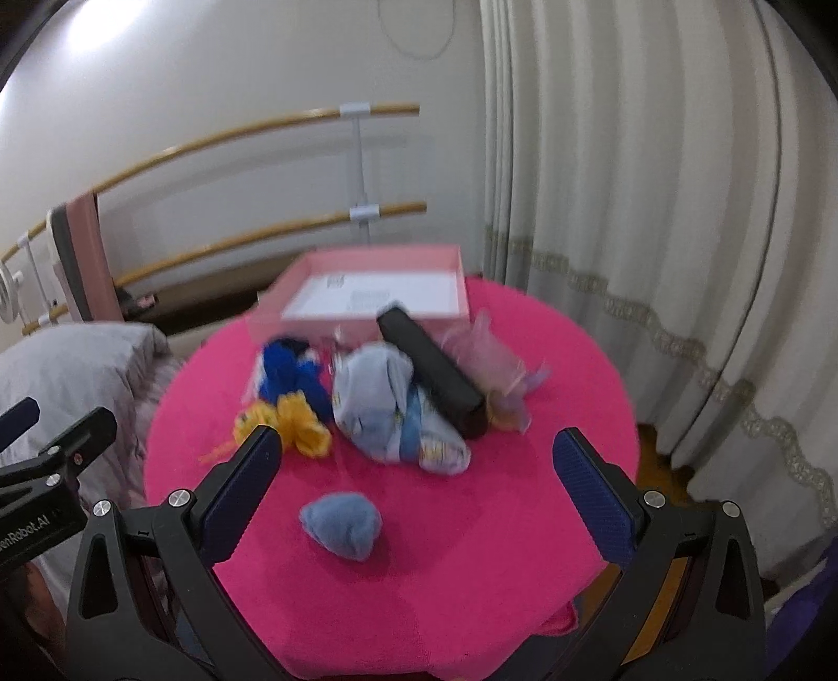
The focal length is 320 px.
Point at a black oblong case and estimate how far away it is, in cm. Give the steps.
Position in the image: (435, 377)
Edges: (419, 385), (451, 356)
Size in pixels = √((451 - 419)² + (385 - 356)²) = 43 px
True size ≈ 3.9 cm
Distance from the camera = focal length × true size / size in pixels = 320 × 3.9 / 43 = 29.0 cm
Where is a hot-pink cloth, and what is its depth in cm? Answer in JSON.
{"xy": [472, 577], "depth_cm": 19.1}
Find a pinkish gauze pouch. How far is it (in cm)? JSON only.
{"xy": [487, 362], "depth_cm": 27.4}
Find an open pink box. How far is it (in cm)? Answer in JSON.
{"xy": [367, 294], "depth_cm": 54.9}
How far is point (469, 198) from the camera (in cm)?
196.1
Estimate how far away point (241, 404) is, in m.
0.338
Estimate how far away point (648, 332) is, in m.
1.006
